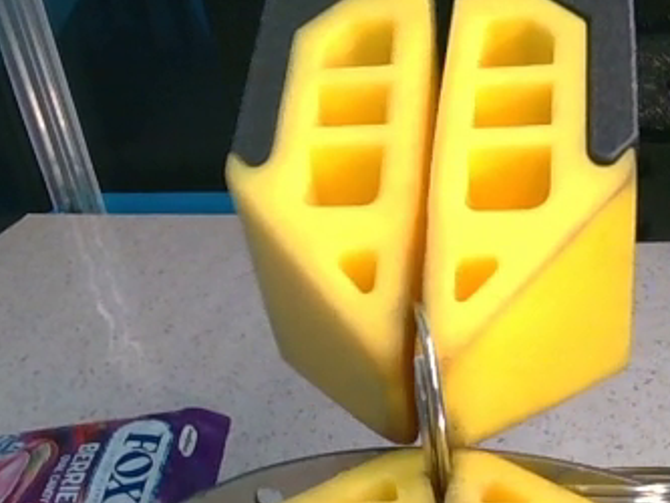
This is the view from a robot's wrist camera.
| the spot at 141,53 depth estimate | 82.1 cm |
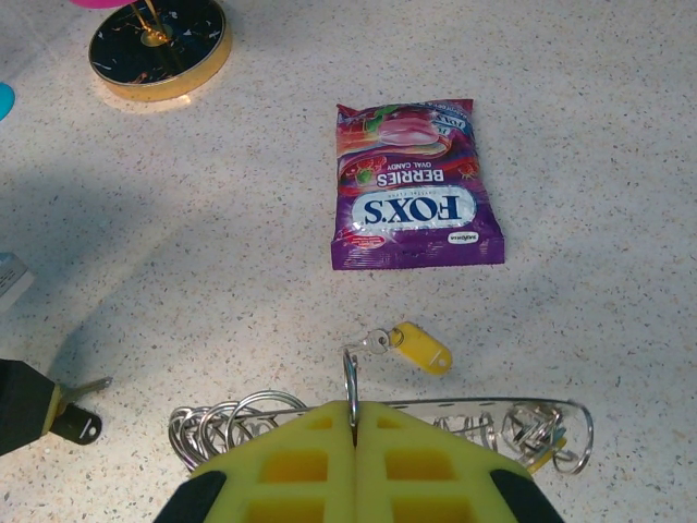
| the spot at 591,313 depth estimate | 31.6 cm |
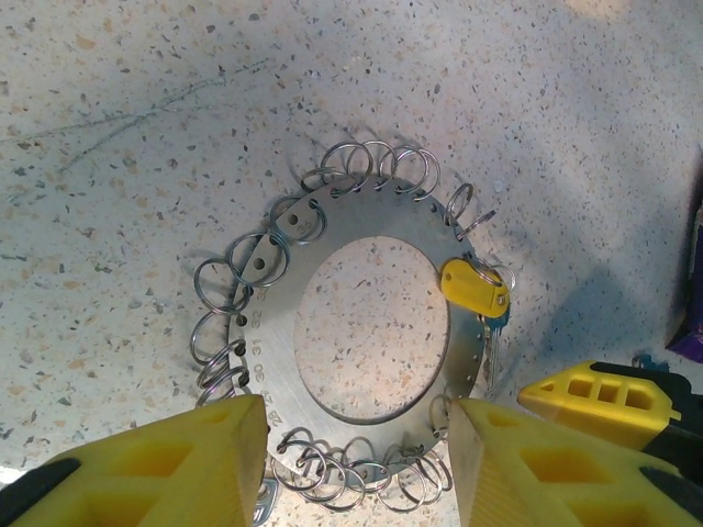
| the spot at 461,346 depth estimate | 22.4 cm |
